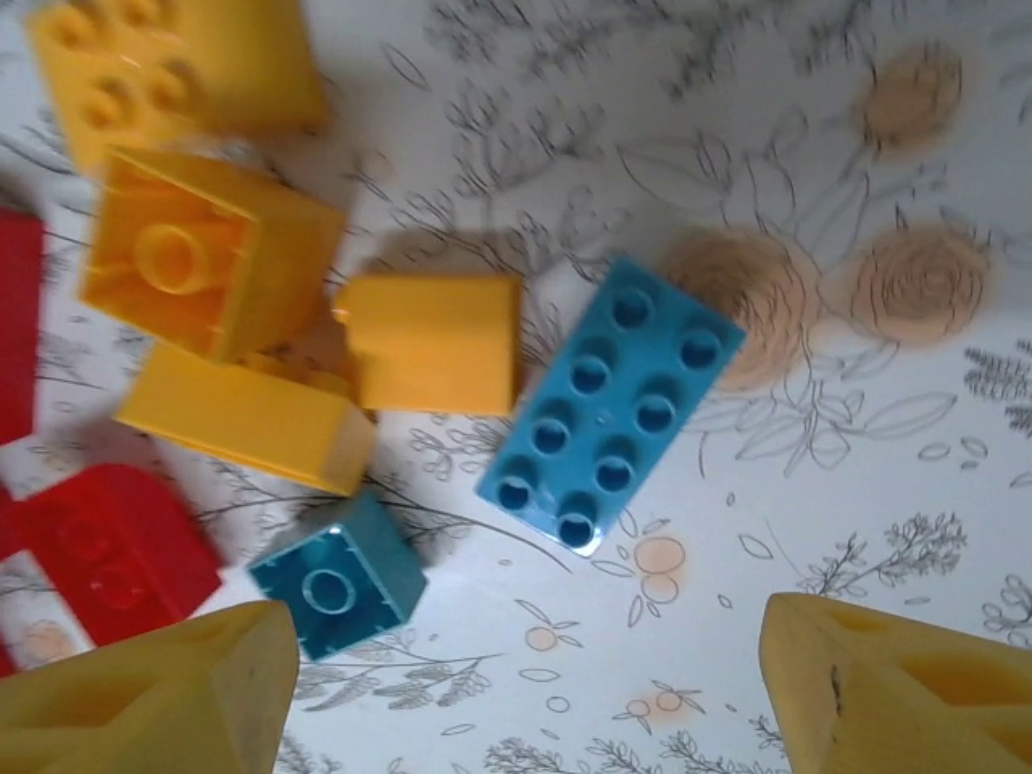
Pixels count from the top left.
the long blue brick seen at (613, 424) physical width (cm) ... 3.2
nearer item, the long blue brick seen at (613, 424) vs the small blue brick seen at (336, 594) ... long blue brick
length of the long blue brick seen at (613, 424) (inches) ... 2.4
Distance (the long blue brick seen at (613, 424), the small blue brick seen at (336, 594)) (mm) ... 84
